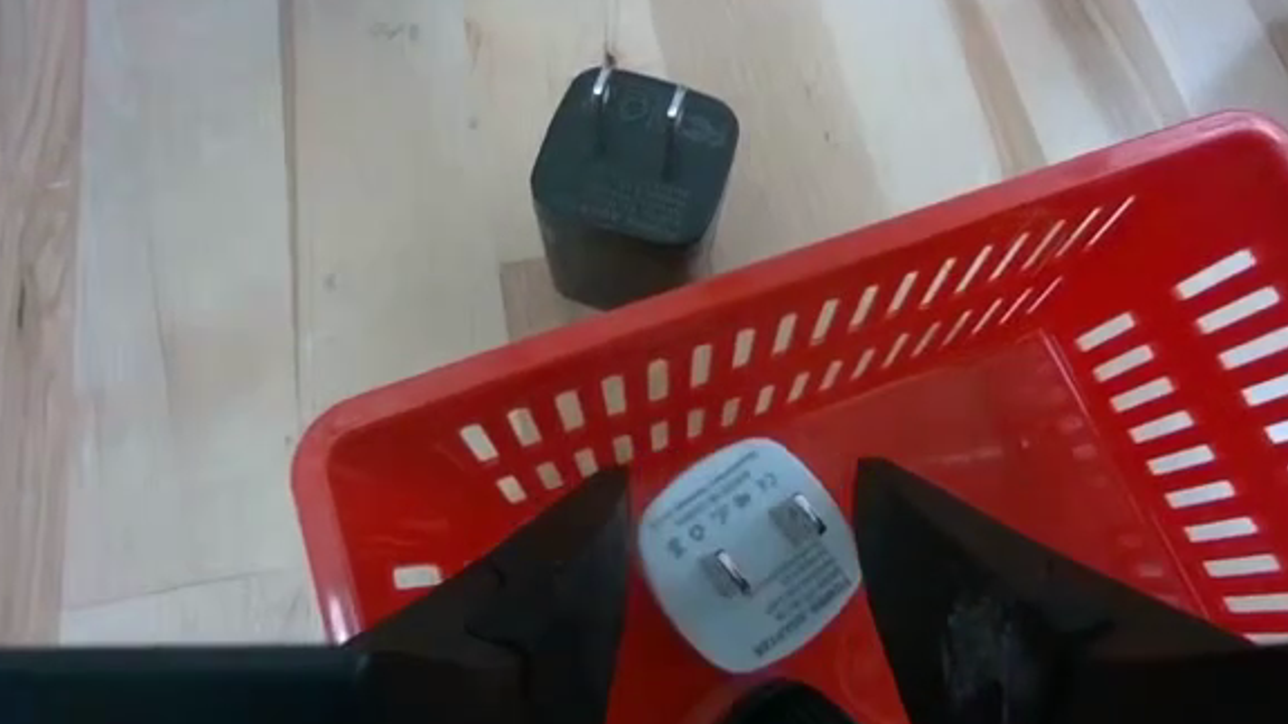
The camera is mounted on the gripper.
From the look of it, the red tray is 12.9cm from the camera.
The real width of the black plug charger is roughly 3.2cm.
The object referred to as the black plug charger is roughly 4.7cm long.
